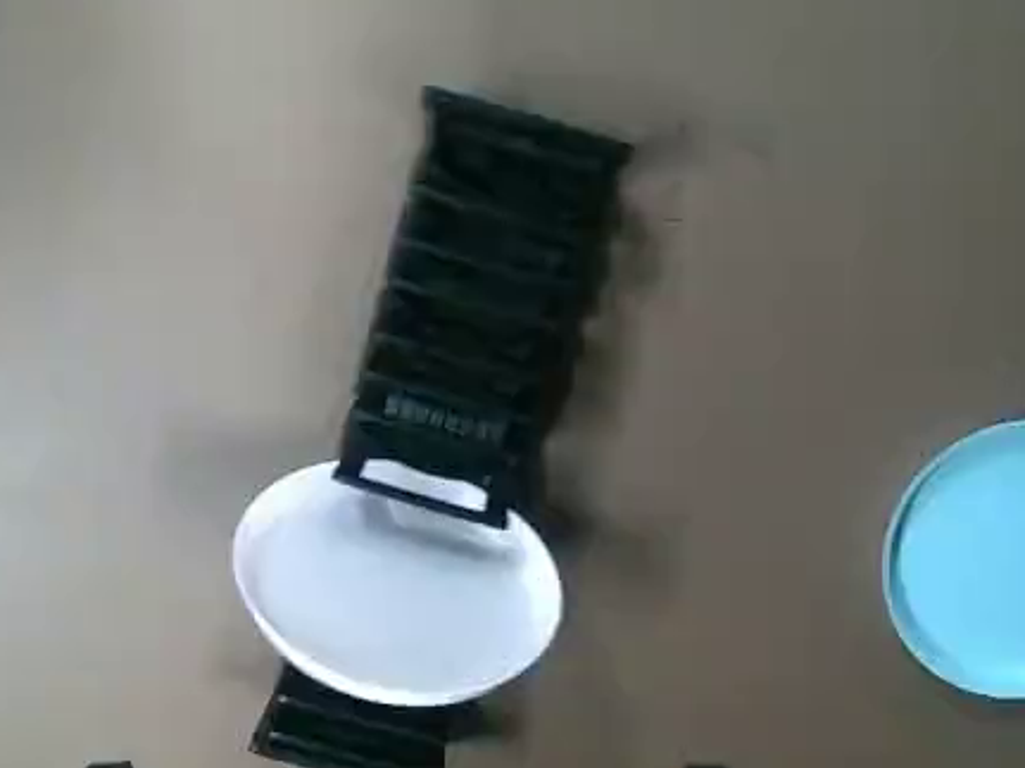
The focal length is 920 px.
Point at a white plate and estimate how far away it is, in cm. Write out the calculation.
Pixel: (398, 602)
Endpoints: (235, 551), (551, 637)
Span in the image = √((551 − 235)² + (637 − 551)²) = 327 px
Physical span ≈ 17.7 cm
Distance from the camera = focal length × physical span ÷ span in the image = 920 × 17.7 ÷ 327 = 49.8 cm
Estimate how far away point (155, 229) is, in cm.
57.9
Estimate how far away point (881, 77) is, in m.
0.561
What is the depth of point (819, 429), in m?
0.593
